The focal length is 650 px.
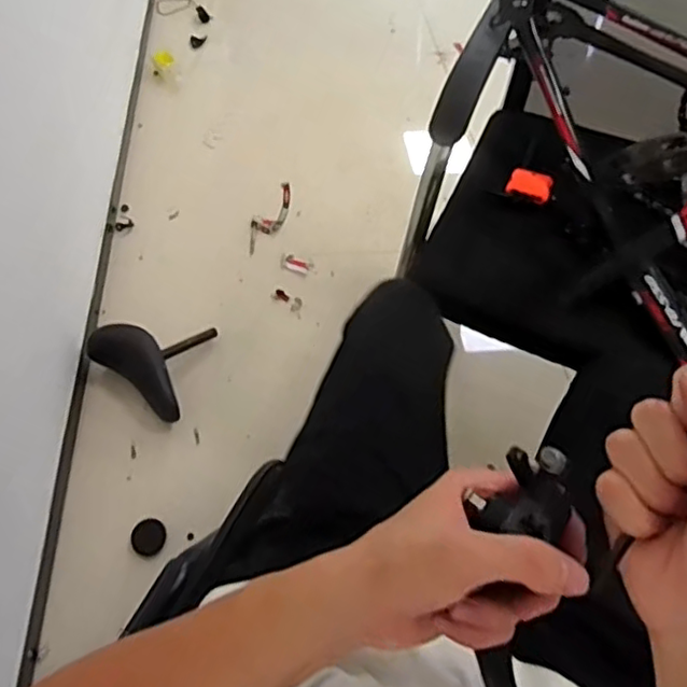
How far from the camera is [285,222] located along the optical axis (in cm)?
146.8

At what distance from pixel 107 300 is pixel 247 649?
3.496 ft

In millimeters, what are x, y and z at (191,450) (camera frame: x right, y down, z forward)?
(-274, 182, 1180)

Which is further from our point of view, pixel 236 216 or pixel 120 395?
pixel 236 216

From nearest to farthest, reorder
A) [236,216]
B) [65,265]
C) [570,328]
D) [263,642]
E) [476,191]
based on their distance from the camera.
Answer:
[263,642], [570,328], [476,191], [65,265], [236,216]

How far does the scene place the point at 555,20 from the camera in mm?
908

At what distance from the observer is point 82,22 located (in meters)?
1.385

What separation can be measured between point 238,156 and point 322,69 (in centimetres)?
43.8

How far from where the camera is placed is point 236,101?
1690 millimetres

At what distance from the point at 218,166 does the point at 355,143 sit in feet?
1.166

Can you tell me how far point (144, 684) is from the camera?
368mm

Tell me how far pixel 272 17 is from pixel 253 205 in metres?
0.854

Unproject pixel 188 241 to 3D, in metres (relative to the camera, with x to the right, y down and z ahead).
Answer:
(-0.356, -0.235, 1.439)

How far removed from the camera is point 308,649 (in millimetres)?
376

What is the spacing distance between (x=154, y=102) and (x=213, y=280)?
67.0 cm

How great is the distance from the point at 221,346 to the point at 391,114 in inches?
31.71

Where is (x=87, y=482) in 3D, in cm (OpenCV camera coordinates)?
(-43.4, 22.8, 111.1)

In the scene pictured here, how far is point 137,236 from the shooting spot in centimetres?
143.3

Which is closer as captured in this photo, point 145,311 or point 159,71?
point 145,311

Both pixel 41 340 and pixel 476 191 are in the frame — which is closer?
pixel 476 191

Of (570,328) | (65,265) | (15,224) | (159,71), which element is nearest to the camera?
(570,328)

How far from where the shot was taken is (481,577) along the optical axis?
0.338 meters

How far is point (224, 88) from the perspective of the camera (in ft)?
5.652
